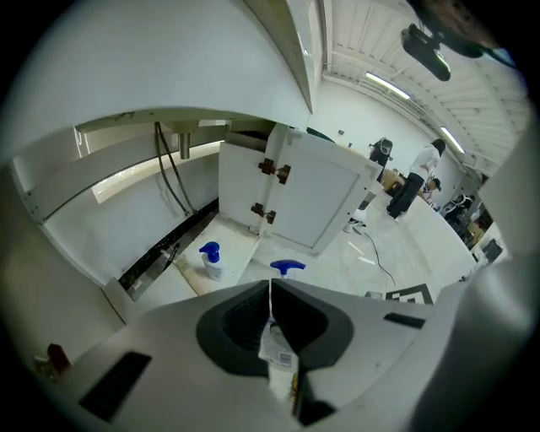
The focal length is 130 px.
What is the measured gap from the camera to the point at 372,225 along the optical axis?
1.288 meters

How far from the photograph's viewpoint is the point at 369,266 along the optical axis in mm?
815

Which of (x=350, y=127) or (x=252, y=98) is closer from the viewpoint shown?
(x=252, y=98)

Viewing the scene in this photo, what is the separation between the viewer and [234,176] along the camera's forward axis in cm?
46.5

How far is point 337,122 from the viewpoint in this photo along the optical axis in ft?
10.167

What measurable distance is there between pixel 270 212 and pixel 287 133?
271mm

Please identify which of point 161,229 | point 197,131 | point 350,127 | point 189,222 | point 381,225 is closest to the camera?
point 197,131

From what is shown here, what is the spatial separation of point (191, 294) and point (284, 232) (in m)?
0.403

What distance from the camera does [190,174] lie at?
588mm

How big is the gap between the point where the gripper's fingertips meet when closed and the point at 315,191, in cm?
33.1

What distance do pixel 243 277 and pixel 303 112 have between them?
0.748m

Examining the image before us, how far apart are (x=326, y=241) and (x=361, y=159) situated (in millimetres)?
319

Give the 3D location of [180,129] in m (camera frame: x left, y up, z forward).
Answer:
(0.230, 0.226, 0.254)

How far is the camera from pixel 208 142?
0.568 metres

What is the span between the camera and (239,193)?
498 mm

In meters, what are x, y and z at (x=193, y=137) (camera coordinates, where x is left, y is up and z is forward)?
(0.332, 0.351, 0.464)

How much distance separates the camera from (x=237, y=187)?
1.590ft

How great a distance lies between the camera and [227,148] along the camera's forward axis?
411 millimetres

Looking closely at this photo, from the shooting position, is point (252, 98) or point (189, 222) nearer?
point (252, 98)

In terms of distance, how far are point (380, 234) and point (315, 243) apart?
1.307 meters

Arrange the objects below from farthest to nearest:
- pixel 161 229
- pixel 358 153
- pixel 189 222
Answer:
1. pixel 189 222
2. pixel 161 229
3. pixel 358 153

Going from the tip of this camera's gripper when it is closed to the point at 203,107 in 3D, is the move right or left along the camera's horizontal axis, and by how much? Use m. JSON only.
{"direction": "left", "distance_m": 0.050}

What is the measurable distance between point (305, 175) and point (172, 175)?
1.857 ft

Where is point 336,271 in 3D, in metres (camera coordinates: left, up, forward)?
(-0.443, -0.362, 0.742)

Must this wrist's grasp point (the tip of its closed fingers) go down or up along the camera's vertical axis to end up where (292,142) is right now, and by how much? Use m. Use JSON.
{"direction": "up", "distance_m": 0.258}

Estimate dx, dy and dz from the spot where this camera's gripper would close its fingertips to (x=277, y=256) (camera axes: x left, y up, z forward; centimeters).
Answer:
(-4.4, -18.9, 64.2)

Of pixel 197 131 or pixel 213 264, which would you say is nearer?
pixel 213 264
